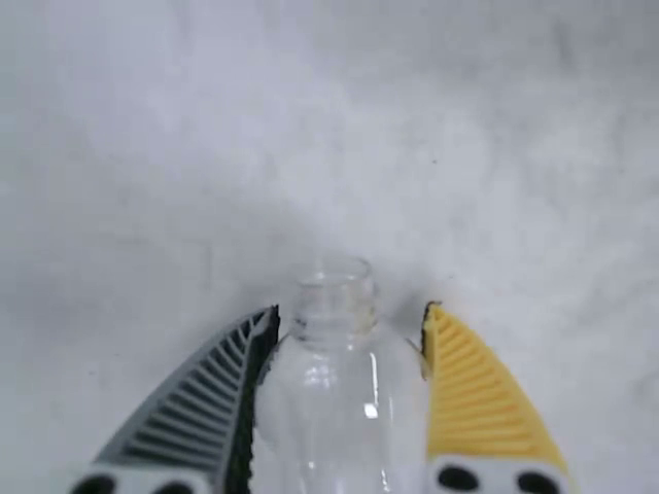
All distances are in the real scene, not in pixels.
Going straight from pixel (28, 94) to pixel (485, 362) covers 14 centimetres.
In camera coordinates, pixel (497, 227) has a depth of 13 centimetres.
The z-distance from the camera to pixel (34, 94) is 13 centimetres.
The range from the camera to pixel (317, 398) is 10 centimetres.
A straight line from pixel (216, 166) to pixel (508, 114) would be 8 centimetres long.
